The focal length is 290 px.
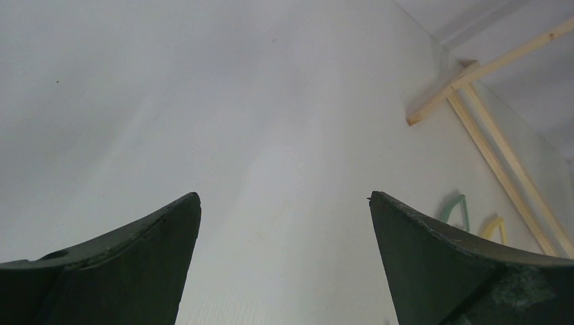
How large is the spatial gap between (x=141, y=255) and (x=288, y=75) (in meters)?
0.29

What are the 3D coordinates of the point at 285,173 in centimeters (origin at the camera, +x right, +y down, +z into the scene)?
(-0.3, 1.0, 30.4)

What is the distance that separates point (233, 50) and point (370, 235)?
25.9 cm

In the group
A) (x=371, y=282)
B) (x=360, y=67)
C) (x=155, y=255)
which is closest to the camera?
(x=155, y=255)

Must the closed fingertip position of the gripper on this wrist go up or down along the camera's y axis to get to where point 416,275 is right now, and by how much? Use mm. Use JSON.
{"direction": "down", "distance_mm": 20}

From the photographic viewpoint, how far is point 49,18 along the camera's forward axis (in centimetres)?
23.5

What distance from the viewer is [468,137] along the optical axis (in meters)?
0.51

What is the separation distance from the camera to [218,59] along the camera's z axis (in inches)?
11.89

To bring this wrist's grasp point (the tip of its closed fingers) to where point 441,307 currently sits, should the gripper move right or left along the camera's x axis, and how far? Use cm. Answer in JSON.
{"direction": "right", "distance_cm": 4.5}

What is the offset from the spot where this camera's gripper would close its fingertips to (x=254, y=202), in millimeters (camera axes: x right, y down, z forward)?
(-31, 19, 128)

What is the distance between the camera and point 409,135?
42.7 centimetres

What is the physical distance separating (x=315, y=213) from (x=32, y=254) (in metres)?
0.23

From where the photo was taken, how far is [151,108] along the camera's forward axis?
25.5 centimetres

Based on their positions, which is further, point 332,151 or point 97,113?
point 332,151

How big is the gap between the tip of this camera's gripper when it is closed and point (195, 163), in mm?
139

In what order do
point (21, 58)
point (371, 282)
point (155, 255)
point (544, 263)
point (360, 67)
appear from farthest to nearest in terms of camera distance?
point (360, 67) → point (371, 282) → point (21, 58) → point (155, 255) → point (544, 263)

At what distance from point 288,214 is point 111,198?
0.15 meters

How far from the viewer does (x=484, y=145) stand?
504 millimetres

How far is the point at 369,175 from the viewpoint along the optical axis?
363mm

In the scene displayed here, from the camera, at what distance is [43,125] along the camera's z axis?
21.3 centimetres

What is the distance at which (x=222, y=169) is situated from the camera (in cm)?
27.1

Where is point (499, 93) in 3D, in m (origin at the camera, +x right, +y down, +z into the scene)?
(0.448, -0.149, 0.612)

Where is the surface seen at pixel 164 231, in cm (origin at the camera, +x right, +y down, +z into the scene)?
(-4.5, 2.5, 10.5)

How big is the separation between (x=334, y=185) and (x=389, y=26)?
0.32 m

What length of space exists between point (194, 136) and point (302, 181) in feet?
0.39

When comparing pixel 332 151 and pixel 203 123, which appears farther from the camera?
pixel 332 151

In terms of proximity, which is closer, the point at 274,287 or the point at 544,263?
the point at 544,263
